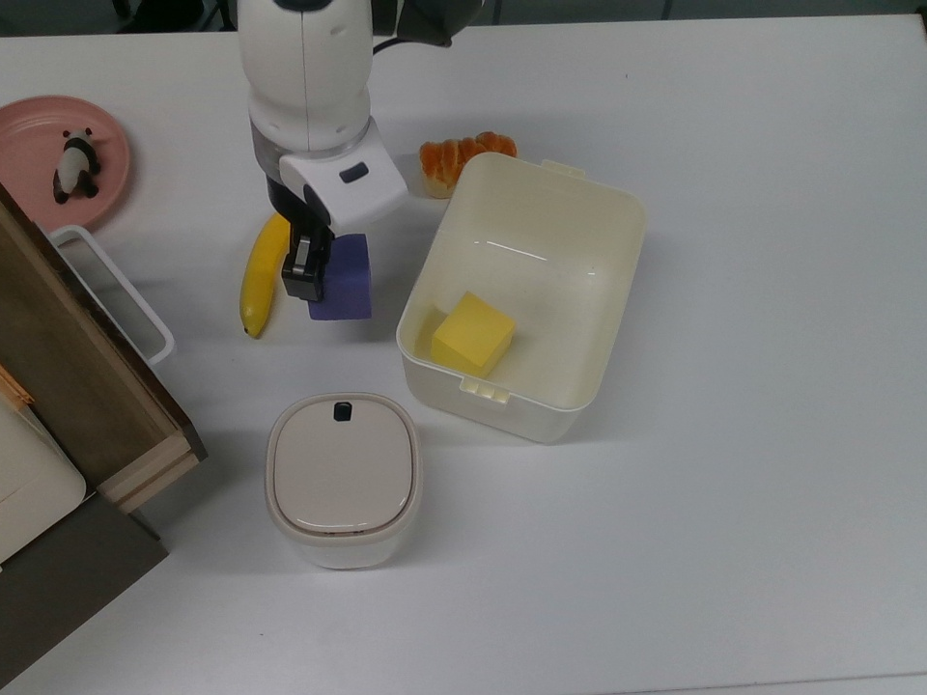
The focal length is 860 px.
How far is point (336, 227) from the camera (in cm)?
61.2
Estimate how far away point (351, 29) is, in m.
0.529
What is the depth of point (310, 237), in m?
0.706
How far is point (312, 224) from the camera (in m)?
0.691
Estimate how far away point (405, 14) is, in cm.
60.5
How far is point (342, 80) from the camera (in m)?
0.554
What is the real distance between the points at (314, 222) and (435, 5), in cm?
19.1
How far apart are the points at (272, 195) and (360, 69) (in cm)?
15.6
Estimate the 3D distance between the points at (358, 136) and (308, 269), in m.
0.136
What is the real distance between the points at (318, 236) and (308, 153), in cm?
11.3
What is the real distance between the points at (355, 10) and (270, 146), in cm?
12.8
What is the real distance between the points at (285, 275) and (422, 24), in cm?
22.6
